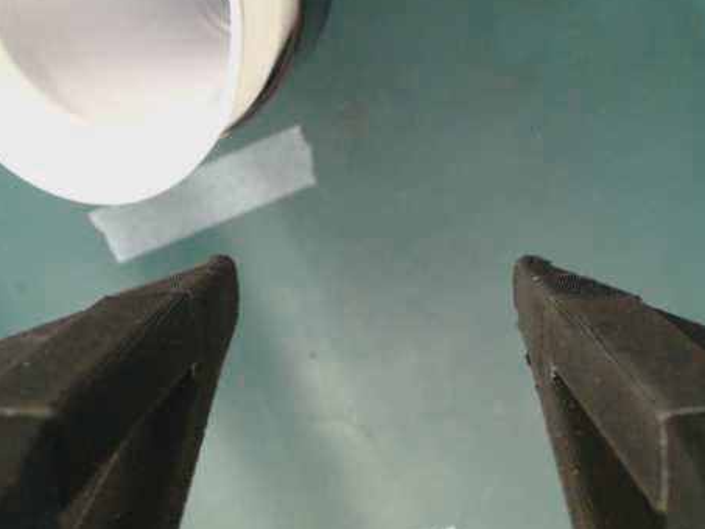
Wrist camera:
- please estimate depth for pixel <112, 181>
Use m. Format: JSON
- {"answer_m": 0.211}
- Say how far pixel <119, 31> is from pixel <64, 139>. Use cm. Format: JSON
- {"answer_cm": 3.6}
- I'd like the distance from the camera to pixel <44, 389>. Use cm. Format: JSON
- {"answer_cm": 9.7}
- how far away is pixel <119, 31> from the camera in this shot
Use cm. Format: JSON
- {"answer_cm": 23.7}
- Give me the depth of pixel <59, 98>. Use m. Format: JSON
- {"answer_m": 0.219}
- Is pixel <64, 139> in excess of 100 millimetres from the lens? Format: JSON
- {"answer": true}
